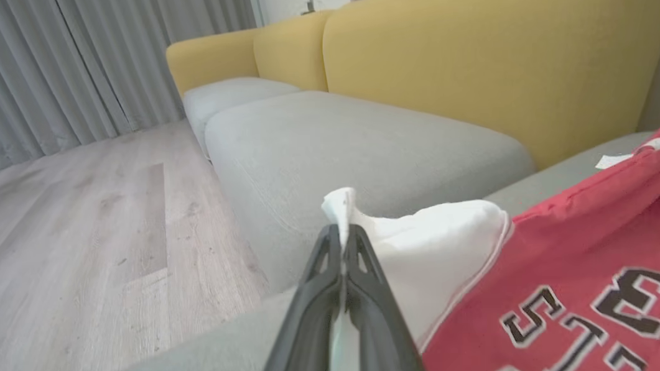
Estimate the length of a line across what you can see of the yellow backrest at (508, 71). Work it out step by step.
Actual size ≈ 111.4 cm
Endpoints: (326, 71), (653, 71)
Size in pixels = 653 - 326 = 327 px
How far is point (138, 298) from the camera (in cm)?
86.7
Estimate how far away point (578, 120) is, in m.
0.590
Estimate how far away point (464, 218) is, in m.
0.162
